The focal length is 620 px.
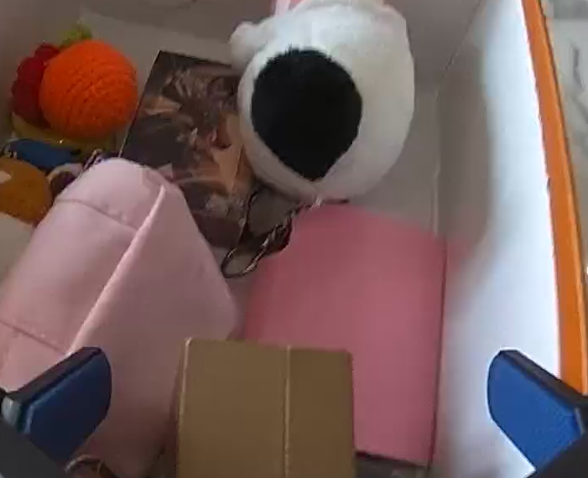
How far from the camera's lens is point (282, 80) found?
20.9 cm

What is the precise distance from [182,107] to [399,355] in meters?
0.144

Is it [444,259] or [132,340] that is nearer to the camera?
[132,340]

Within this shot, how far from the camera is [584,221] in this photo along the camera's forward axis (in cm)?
32.8

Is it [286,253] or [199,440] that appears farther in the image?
[286,253]

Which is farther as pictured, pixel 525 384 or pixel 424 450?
pixel 424 450

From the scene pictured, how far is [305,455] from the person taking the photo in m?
0.119

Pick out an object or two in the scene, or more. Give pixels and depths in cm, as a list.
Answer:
- brown cardboard box (267, 434): 12.1 cm
- pink pouch (111, 279): 16.3 cm
- flat pink case (355, 304): 25.2 cm

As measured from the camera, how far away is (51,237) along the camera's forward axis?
6.53 inches

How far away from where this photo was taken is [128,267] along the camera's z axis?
164 mm

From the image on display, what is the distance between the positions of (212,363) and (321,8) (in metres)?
0.171

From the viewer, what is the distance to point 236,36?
271 mm

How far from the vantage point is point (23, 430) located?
8.9 centimetres

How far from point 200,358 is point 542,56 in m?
0.160

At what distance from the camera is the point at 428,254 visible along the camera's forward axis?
270 mm

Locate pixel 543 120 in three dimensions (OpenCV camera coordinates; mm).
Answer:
(84, -39, 198)

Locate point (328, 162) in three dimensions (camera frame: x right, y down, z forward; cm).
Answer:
(1.2, -2.7, 21.9)
